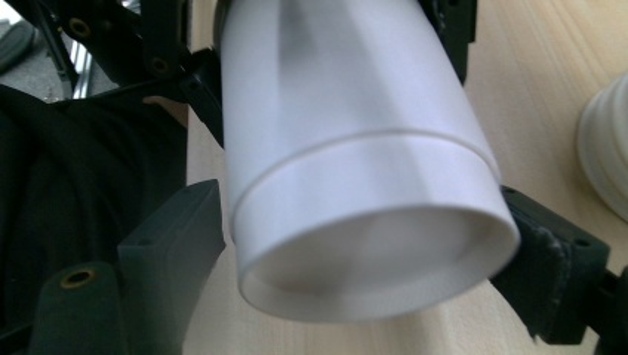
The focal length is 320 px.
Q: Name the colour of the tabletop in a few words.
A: Light wood beige
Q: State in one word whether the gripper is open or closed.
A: Open
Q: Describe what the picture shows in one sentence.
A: A white cup-like object sits between the black jaws of a gripper above a light wooden table, with part of another white object at the right edge and dark fabric at the left.
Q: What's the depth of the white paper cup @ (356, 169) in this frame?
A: I'd say 2.1 inches.
